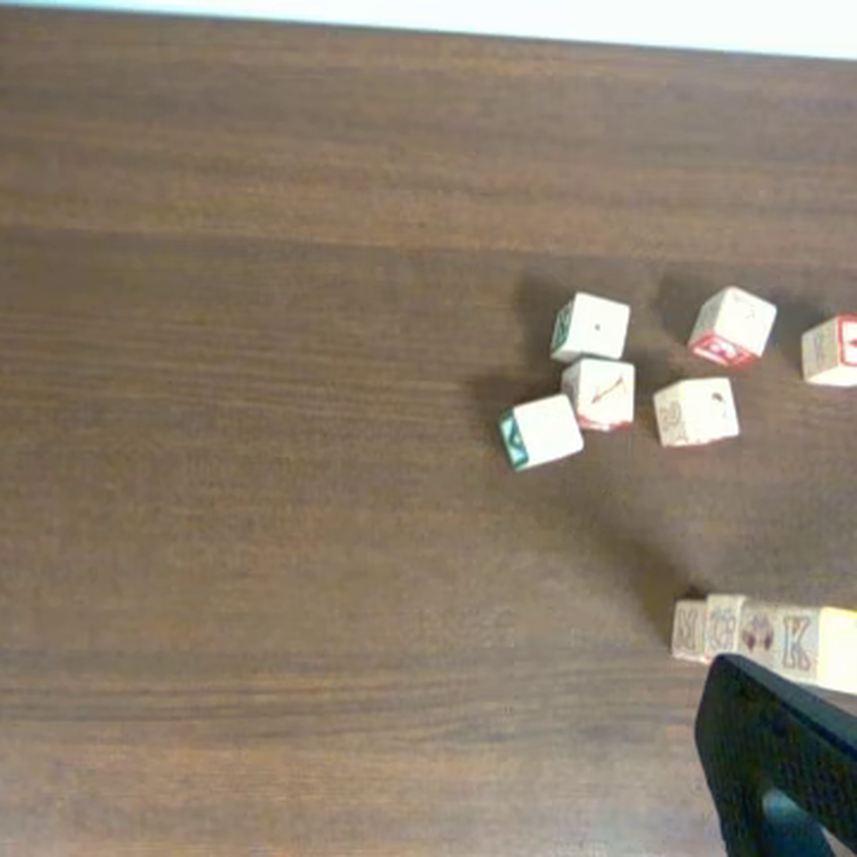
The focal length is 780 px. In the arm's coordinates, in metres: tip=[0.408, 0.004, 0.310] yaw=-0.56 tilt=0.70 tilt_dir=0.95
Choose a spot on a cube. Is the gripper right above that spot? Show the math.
Cube: pixel (843, 346)
Going straight down, the gripper lands at: (291, 638)
Error right in the picture ≈ 0.303 m
Error up in the picture ≈ 0.160 m
Picture right, in the arm's axes = (cos(yaw), sin(yaw)) = (cos(-0.56), sin(-0.56)) = (0.847, -0.531)
Picture up, in the arm's axes = (-sin(yaw), cos(yaw)) = (0.531, 0.847)
Move = error right × picture right + error up × picture up = 0.303 × (0.847, -0.531) + 0.160 × (0.531, 0.847) = (0.342, -0.025) m
Goal = tip + move = (0.408, 0.004) + (0.342, -0.025) = (0.750, -0.021) m
Length of the move = √(0.342² + (-0.025)²) = 0.343 m
Lined up (within 0.02 m)? 0.343 ≥ 0.02, so no
